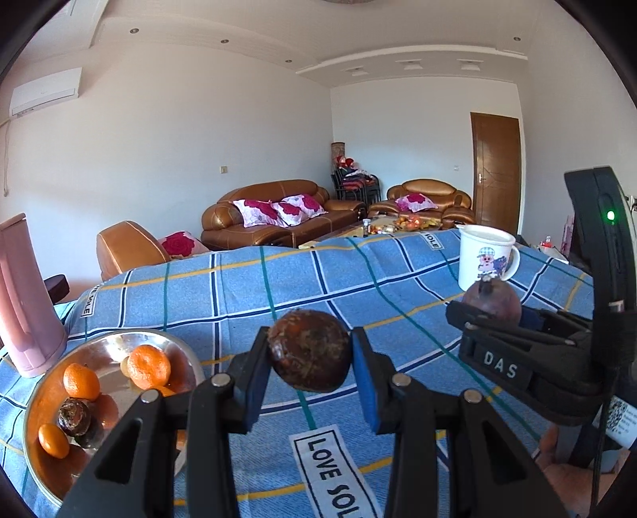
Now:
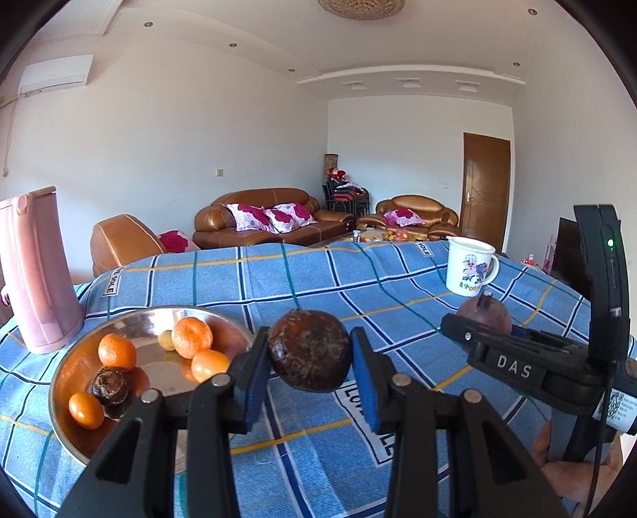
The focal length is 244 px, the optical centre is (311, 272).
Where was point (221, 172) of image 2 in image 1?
[225, 169]
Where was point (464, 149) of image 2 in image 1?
[473, 130]
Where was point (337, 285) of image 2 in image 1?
[325, 293]
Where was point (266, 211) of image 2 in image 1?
[273, 205]
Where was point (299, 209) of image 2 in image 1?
[308, 200]
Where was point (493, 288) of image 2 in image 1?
[514, 285]
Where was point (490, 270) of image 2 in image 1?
[510, 263]
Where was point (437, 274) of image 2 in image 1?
[447, 270]
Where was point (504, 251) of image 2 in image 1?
[519, 233]
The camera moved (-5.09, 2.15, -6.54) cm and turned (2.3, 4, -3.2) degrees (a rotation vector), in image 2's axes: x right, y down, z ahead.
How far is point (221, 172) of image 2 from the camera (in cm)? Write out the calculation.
In image 1: (225, 169)
Lens distortion: too large to triangulate
Depth ~ 264.1 cm
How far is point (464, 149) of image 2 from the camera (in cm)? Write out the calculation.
In image 1: (473, 130)
Lens distortion: too large to triangulate
Depth ~ 318.6 cm
